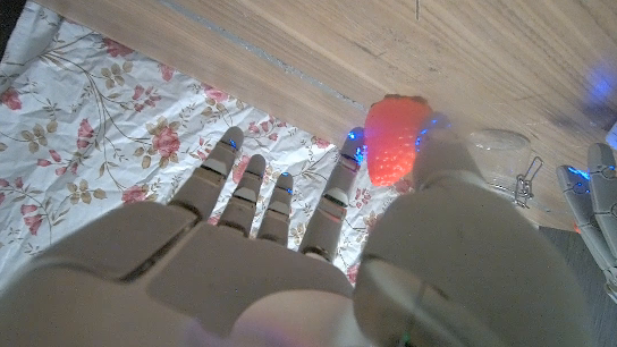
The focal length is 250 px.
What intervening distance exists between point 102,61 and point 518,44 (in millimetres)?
664

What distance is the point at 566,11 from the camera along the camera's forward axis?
7.10 inches

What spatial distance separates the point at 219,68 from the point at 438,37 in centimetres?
35.7

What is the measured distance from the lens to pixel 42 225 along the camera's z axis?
0.467m

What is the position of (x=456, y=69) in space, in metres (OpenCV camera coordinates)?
(0.148, -0.096, 0.265)

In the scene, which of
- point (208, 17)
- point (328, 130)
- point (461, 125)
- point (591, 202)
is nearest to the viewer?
point (591, 202)

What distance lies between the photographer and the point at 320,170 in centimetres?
67.9

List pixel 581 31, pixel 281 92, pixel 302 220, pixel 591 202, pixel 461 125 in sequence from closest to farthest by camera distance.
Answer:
pixel 581 31
pixel 591 202
pixel 461 125
pixel 281 92
pixel 302 220

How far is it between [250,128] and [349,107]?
274 mm

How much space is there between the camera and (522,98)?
27.5 centimetres

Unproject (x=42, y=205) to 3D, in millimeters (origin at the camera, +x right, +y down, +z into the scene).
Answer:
(-518, 58, 467)

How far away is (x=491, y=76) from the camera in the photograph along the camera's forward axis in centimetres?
25.9

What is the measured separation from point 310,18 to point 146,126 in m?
0.443

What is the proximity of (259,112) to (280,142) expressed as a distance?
0.084 meters

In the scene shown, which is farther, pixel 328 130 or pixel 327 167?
pixel 327 167

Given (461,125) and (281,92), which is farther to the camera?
(281,92)

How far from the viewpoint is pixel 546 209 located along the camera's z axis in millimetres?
613

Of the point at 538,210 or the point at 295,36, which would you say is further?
the point at 538,210

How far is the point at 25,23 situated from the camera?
17.95 inches

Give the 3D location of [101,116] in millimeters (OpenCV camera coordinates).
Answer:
(-425, -108, 503)

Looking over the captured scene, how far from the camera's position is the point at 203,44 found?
1.273ft

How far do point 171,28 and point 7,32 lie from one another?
0.359m

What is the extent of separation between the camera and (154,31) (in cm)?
39.5
